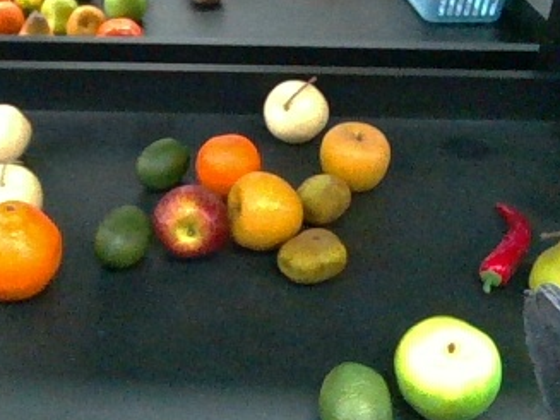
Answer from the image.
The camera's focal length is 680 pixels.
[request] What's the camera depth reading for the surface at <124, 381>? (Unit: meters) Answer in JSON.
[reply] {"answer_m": 0.603}
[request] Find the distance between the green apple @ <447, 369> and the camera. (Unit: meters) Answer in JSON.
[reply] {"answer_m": 0.575}
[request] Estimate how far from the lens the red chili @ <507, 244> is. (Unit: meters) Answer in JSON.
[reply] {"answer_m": 0.777}
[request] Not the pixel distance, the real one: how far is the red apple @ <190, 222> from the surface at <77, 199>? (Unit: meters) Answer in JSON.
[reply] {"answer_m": 0.183}
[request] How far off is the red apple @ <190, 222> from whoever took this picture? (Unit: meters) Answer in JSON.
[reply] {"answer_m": 0.711}
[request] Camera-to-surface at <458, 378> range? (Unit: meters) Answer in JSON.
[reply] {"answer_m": 0.572}
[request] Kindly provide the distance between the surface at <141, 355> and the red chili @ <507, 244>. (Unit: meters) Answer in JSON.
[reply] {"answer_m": 0.411}
